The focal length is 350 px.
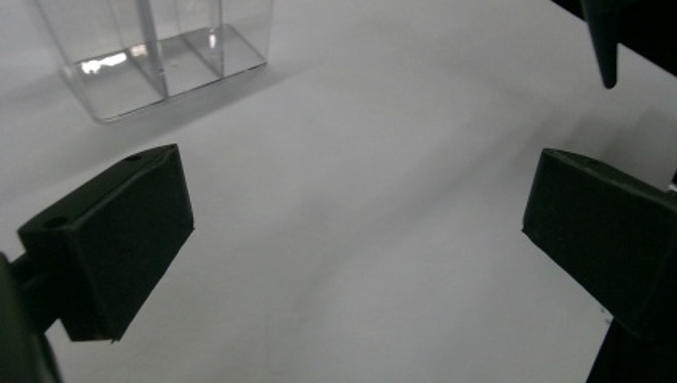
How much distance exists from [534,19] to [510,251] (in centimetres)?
35.9

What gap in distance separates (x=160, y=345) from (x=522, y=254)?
0.22 meters

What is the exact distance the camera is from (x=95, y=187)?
2.68 inches

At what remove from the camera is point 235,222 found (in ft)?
0.64

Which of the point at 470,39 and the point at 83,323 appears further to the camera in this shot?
the point at 470,39

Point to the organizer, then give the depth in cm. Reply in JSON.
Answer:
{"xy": [152, 56], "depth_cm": 19.7}

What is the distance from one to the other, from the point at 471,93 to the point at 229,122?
0.22 m

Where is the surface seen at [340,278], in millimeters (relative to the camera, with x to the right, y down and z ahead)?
(1, 48, 191)

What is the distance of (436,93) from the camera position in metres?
0.30

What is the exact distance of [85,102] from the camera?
20.6cm

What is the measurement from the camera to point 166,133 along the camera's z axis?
215 mm

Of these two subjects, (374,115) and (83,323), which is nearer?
(83,323)

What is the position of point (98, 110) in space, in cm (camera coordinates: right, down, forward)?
(-14.3, -4.8, 20.5)

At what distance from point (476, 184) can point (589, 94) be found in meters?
0.23

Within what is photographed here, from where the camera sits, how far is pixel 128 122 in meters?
0.21

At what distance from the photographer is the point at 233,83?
9.92 inches

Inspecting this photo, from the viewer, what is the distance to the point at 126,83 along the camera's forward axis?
0.675 feet

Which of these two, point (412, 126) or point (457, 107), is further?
point (457, 107)
